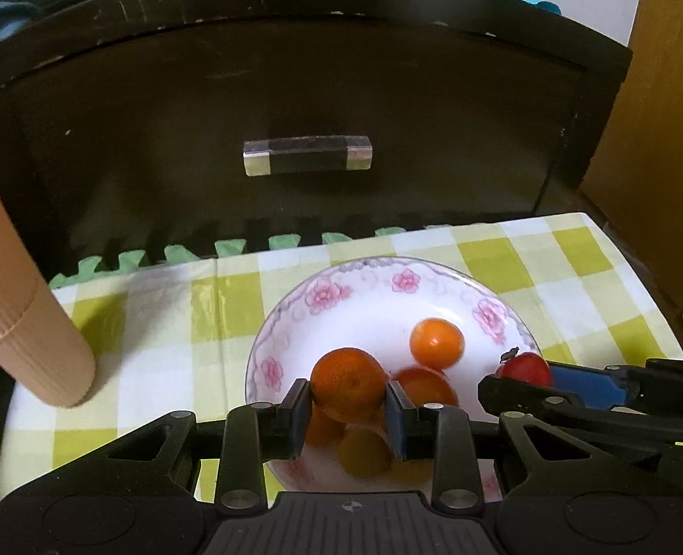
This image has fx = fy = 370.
<question>Guess how far the held tomato near (x=525, y=369) is from the lens. Answer in a sentence.</question>
<answer>From the lens, the held tomato near (x=525, y=369) is about 5.6 in away.</answer>
<question>Camera-to-white flowered bowl near (x=368, y=287) range? Answer in a sentence.</question>
<answer>The white flowered bowl near (x=368, y=287) appears at a camera distance of 10.0 in.</answer>
<question>The spot at (x=614, y=433) vs the spot at (x=152, y=68): is the first one nearer the camera?</question>
<answer>yes</answer>
<question>is the orange tangerine near (x=348, y=384) behind the spot at (x=285, y=340) depth-wise</question>
<answer>no</answer>
<question>depth of the spot at (x=426, y=217)
Answer in a sentence.</question>
<answer>From the viewpoint of this photo, the spot at (x=426, y=217) is 12.6 in away.</answer>
<question>Tell me the distance from the viewpoint to the spot at (x=436, y=101). Answer in a sentence.</question>
<answer>The spot at (x=436, y=101) is at a depth of 9.5 in.</answer>
<question>What depth would a depth sensor at the camera report for the spot at (x=76, y=179)? Answer in a sentence.</question>
<answer>The z-distance from the camera to the spot at (x=76, y=179) is 9.0 in.</answer>
